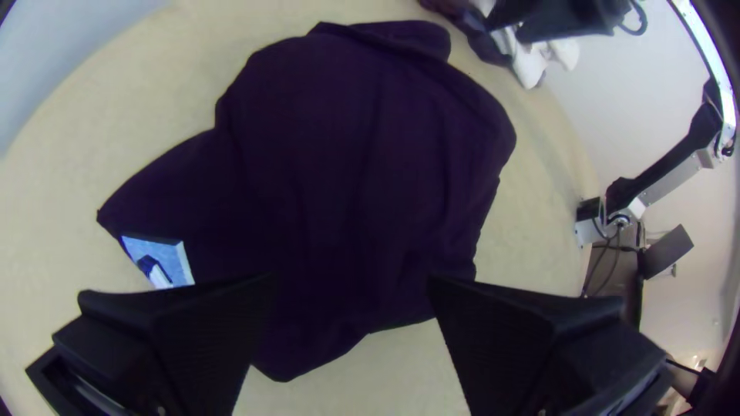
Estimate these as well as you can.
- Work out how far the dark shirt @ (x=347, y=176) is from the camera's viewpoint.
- It's 18.4 cm away.
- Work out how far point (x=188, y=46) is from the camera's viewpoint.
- It's 19.7 cm away.
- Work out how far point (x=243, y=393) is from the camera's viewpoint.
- It's 16.0 cm away.
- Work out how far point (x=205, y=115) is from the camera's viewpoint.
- It's 19.4 cm away.
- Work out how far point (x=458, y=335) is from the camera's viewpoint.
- It's 8.0 cm away.
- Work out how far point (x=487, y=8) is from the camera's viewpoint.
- It's 28.9 cm away.
